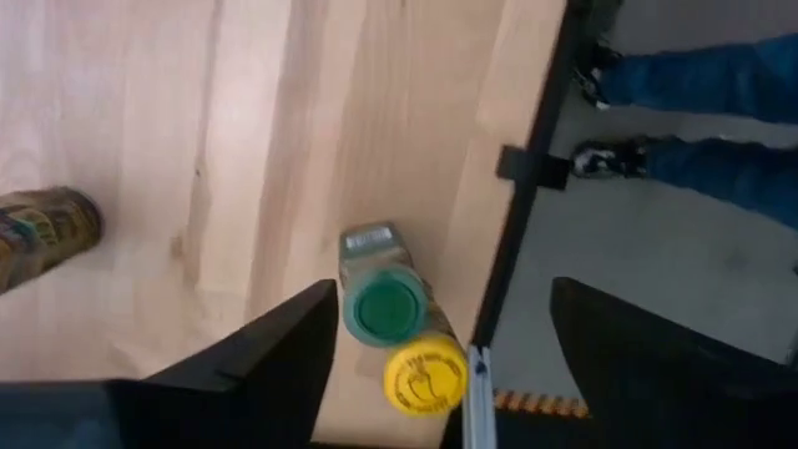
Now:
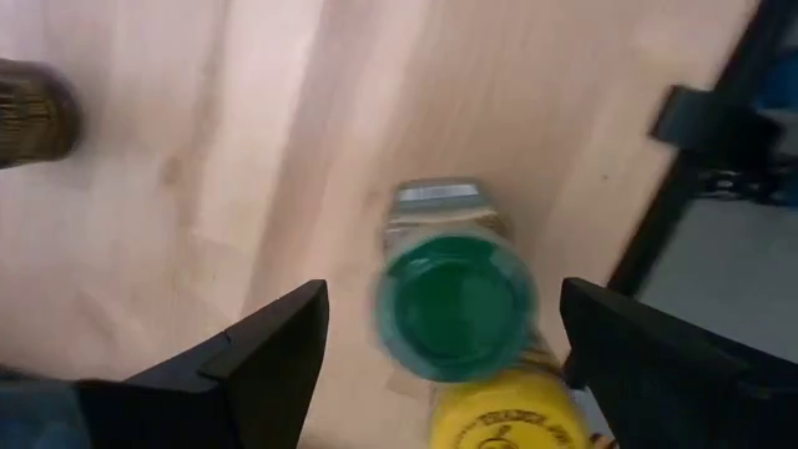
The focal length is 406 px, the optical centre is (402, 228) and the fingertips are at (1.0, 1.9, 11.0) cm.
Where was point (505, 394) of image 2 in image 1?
[418, 346]
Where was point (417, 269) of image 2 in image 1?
[365, 291]
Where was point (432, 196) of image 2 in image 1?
[366, 241]
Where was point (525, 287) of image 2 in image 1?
[423, 291]
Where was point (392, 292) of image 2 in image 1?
[353, 305]
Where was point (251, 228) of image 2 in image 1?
[241, 277]
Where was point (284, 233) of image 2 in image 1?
[266, 278]
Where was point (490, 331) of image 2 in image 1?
[406, 315]
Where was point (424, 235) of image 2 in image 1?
[366, 270]
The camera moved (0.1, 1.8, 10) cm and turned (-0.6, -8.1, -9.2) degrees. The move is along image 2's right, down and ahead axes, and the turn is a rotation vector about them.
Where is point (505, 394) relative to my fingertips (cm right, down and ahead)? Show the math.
Match in image 1: (418, 346)
Lens distortion: small
With the camera's turn undone = (418, 346) rotated by (0.6, 8.1, 9.2) degrees = (457, 349)
Shift in x = 457 - 505 = -48 px
Pixels from centre = 457 - 402 = 55 px
Depth = (focal length * move right - pixels from centre * move ahead) / shift = (406 * 0.1 - 55 * 10) / (-48) = (40.6 - 550) / (-48) = -509.4 / (-48) = 10.6 cm
Right of the camera = (x - centre x) * depth / focal length = (505 - 402) * 10.6 / 406 = 2.7 cm
Down from the camera = (y - centre y) * depth / focal length = (394 - 228) * 10.6 / 406 = 4.3 cm
Offset = (right, down, depth) - fingertips = (2.7, 4.3, 10.6) - (1.0, 1.9, 11.0) = (1.7, 2.4, -0.4) cm
Between the fingers? no
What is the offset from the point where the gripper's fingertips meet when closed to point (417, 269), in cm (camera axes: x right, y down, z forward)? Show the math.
Match in image 1: (365, 291)
Lens distortion: small
With the camera's turn undone = (365, 291) rotated by (0.6, 8.1, 9.2) degrees = (413, 284)
Shift in y = 284 - 269 = 15 px
Pixels from centre = 284 - 228 = 56 px
Depth = (focal length * move down - pixels from centre * move ahead) / shift = (406 * 1.8 - 56 * 10) / 15 = (730.8 - 560) / 15 = 170.8 / 15 = 11.4 cm
Right of the camera = (x - centre x) * depth / focal length = (417 - 402) * 11.4 / 406 = 0.4 cm
Down from the camera = (y - centre y) * depth / focal length = (269 - 228) * 11.4 / 406 = 1.2 cm
Offset = (right, down, depth) - fingertips = (0.4, 1.2, 11.4) - (1.0, 1.9, 11.0) = (-0.6, -0.7, 0.4) cm
Between the fingers? maybe
